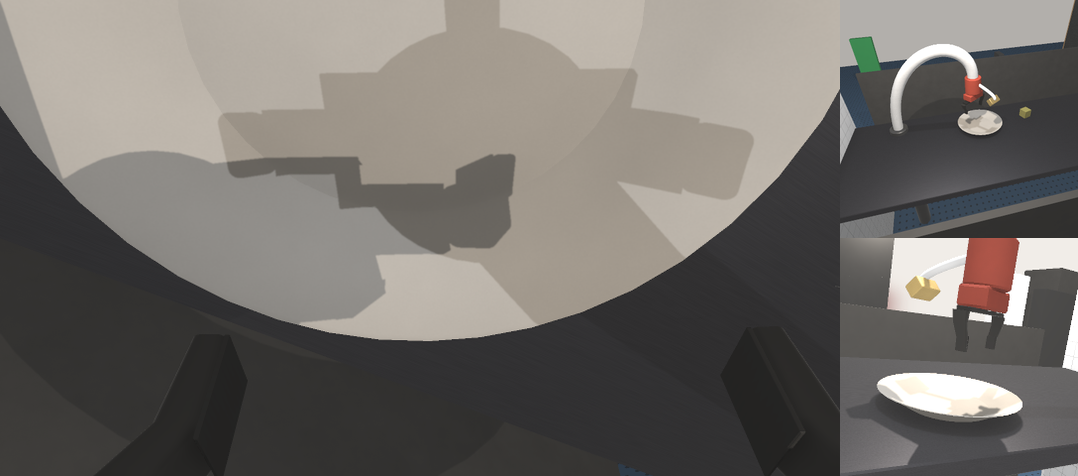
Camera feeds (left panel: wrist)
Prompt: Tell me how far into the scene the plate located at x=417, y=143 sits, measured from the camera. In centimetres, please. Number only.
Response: 19.1

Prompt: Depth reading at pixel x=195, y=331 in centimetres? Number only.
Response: 65.0

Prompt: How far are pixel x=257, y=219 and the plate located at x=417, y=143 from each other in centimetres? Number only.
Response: 6.3

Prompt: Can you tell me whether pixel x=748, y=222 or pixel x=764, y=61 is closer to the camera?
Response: pixel x=764, y=61

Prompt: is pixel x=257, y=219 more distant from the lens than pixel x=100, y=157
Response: yes

